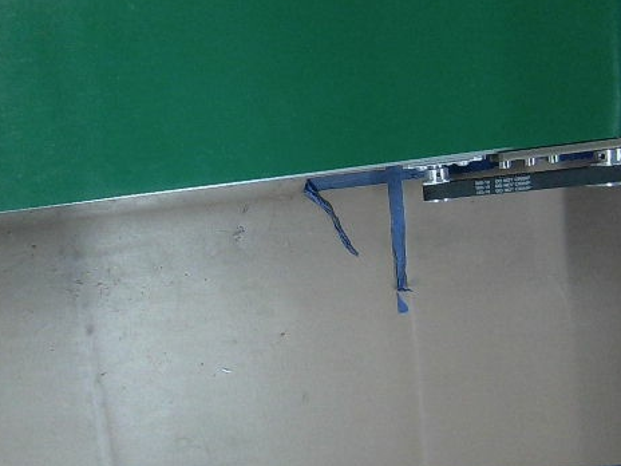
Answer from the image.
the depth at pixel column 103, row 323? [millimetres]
Its depth is about 479 mm.
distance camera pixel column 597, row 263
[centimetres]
That's 45 cm.
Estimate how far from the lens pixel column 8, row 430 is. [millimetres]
The depth is 494 mm.
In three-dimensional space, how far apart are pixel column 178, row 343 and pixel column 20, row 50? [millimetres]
I get 232 mm.
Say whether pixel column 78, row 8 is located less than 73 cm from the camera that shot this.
Yes
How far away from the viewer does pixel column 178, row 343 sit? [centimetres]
I'd say 48 cm.
